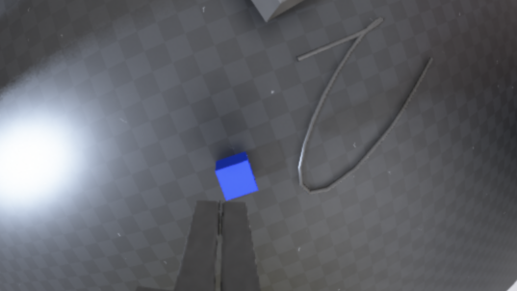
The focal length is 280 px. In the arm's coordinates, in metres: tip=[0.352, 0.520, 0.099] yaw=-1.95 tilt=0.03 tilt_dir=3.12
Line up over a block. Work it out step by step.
Block: at (236, 175)
Going straight down, the gripper lands at: (221, 176)
Offset right in the image ≈ 0.011 m
Offset up in the image ≈ 0.001 m
Image right, in the arm's axes = (cos(yaw), sin(yaw)) = (cos(-1.95), sin(-1.95)) = (-0.370, -0.929)
Image up, in the arm's axes = (-sin(yaw), cos(yaw)) = (0.929, -0.370)
Move = offset right * image right + offset up * image up = 0.011 * (-0.370, -0.929) + 0.001 * (0.929, -0.370) = (-0.003, -0.011) m
New position = tip + move = (0.352, 0.520) + (-0.003, -0.011) = (0.349, 0.509) m
Length of the move = sqrt((-0.003)^2 + (-0.011)^2) = 0.011 m
Already lined up (within 0.02 m)? 0.011 < 0.02, so yes
